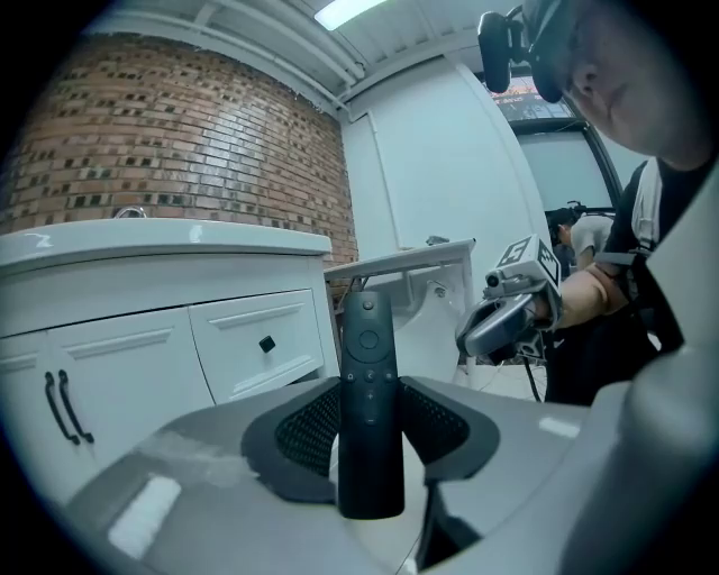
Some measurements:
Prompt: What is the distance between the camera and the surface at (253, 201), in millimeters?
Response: ~737 mm.

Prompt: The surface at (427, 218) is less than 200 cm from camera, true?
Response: Yes.

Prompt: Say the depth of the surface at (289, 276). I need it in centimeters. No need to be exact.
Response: ~41 cm.

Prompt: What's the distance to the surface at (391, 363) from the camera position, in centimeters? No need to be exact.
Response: ~11 cm.

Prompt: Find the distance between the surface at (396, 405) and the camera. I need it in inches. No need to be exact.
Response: ~4 in.

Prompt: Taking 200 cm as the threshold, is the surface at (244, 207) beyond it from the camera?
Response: No.

